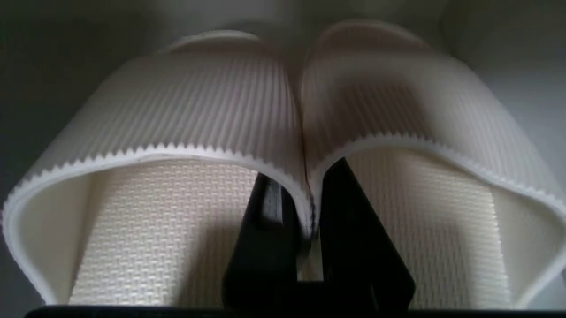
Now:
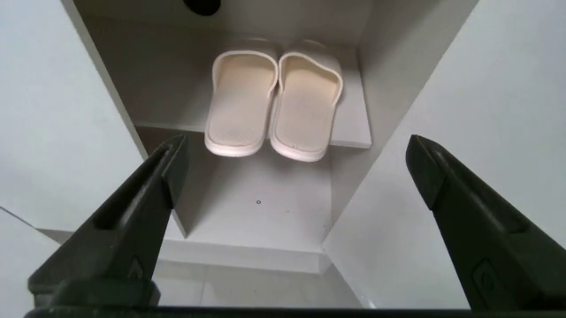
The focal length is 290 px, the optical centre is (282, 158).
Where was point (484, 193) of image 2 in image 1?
on the gripper
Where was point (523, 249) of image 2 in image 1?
on the gripper
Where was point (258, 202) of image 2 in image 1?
out of view
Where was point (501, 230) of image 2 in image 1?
on the gripper
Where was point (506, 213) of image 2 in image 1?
on the gripper
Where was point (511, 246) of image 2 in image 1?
on the gripper
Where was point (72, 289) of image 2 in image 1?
on the gripper
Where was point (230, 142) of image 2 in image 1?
out of view
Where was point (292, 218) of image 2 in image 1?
out of view
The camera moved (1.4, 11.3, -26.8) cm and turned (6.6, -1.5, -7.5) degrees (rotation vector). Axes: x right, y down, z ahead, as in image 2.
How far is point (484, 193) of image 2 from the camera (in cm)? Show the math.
In image 1: it moves with the camera, so can't triangulate
Estimated depth ~ 8.6 cm
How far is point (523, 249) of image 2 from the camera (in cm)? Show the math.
In image 1: it moves with the camera, so can't triangulate
Estimated depth ~ 7.0 cm
